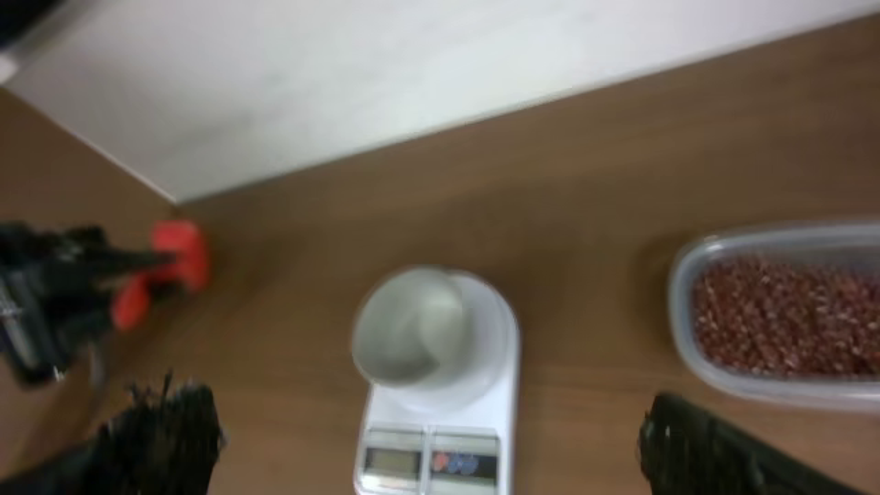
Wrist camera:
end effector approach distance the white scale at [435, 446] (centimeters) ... 22.0
